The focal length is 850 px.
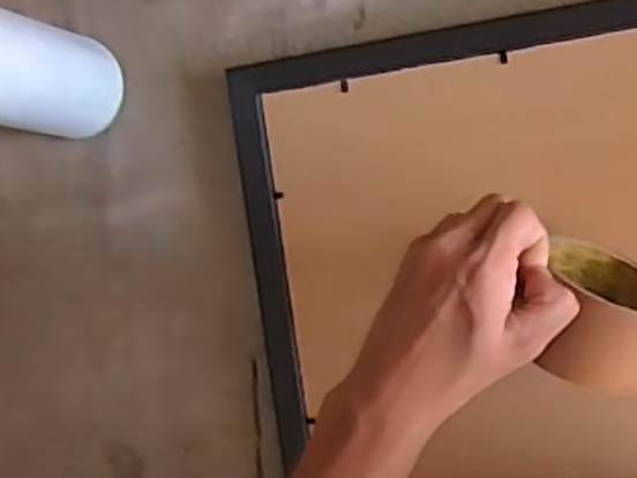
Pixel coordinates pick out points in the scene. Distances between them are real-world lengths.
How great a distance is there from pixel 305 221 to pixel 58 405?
0.786 feet

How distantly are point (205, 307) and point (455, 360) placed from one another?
0.887 feet

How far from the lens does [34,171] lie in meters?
0.669

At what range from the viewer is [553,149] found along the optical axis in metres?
0.508

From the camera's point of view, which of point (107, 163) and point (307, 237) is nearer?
point (307, 237)

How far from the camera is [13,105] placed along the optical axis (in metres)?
0.556

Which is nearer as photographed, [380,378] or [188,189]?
[380,378]

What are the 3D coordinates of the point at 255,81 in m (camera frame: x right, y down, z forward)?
(-0.035, -0.101, 0.583)

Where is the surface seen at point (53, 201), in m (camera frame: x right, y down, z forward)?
(-0.174, -0.024, 0.663)

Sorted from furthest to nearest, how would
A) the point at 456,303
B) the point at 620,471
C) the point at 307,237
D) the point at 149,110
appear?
the point at 149,110 → the point at 307,237 → the point at 620,471 → the point at 456,303

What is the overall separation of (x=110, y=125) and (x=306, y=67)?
0.486 ft

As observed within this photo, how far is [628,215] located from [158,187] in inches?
12.61

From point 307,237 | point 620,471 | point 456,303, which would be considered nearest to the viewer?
point 456,303

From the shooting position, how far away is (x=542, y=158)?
51.1 centimetres

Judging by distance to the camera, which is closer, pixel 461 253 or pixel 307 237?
pixel 461 253

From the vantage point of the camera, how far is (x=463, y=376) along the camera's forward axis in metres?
0.385

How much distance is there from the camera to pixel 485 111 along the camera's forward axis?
52.2 centimetres

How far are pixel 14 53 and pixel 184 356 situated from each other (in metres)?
0.215

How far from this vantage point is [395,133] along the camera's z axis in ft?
1.791

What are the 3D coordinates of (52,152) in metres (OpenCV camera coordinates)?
(-0.174, -0.058, 0.662)

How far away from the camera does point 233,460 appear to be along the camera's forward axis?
611 millimetres

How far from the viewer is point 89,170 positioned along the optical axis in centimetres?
65.2

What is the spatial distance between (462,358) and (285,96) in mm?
255
